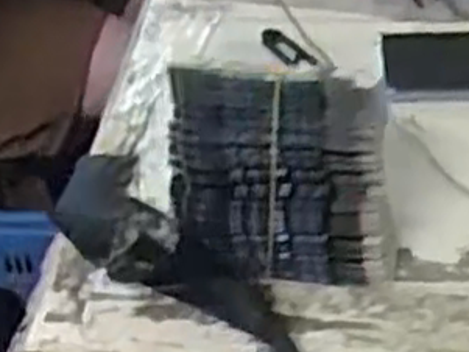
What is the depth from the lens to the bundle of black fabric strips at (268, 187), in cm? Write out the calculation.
Opposite edges: (172, 176), (385, 176)
Real size parallel to the image plane ≈ 12.5 cm
Size in pixels = 385 - 172 = 213 px
Focal length ≈ 1070 px
Depth = focal length · real size / size in pixels = 1070 · 12.5 / 213 = 62.8 cm
